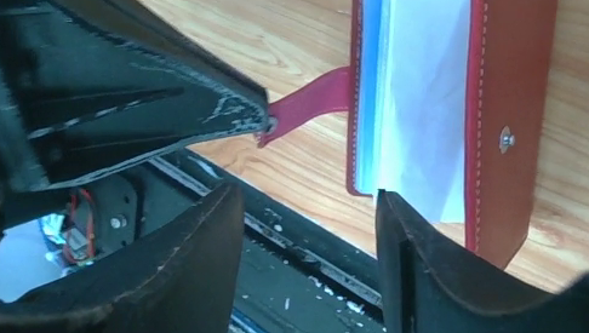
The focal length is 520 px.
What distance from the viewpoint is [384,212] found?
12.8cm

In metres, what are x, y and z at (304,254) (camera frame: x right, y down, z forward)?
(0.007, 0.053, 0.319)

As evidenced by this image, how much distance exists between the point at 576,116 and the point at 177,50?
0.500 feet

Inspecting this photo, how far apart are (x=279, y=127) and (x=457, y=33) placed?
7.7 cm

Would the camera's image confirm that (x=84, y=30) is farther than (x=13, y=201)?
No

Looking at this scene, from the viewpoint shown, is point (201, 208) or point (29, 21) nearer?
point (201, 208)

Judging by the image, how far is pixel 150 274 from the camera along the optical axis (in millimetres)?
86

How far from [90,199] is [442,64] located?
1.075 ft

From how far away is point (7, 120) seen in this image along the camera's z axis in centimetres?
15.2

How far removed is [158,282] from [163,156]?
306mm

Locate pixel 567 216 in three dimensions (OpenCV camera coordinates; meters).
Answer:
(0.114, 0.021, 0.210)

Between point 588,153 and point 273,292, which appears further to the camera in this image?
point 273,292

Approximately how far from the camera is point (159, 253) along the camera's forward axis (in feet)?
0.314

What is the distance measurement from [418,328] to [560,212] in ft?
0.518

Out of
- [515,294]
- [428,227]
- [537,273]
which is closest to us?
[515,294]

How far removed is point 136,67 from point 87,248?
1.070 feet

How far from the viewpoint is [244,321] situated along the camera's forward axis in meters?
0.358

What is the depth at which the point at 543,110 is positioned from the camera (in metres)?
0.203

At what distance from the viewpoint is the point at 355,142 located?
224 mm

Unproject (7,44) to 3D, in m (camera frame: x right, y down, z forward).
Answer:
(-0.078, -0.034, 0.144)

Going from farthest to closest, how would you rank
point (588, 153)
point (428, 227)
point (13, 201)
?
point (13, 201), point (588, 153), point (428, 227)

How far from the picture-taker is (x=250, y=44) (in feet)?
0.957

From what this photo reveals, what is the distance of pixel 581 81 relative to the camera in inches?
7.57
